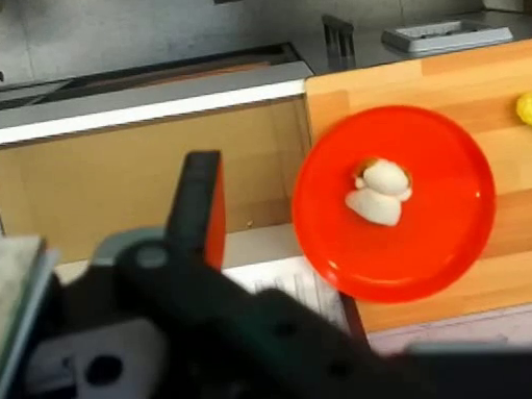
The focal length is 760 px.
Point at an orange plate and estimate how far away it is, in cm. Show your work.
Position in the image: (445, 232)
Edges: (292, 204), (496, 204)
Size in the image = 496 - 292 = 204 px
Actual size ~ 18.7 cm
Depth = focal length * actual size / size in the image = 760 * 18.7 / 204 = 69.7 cm
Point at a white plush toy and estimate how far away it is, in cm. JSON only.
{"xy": [379, 192], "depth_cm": 68.9}
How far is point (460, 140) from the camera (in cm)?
68.9
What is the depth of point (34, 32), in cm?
128.5
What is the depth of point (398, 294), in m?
0.709
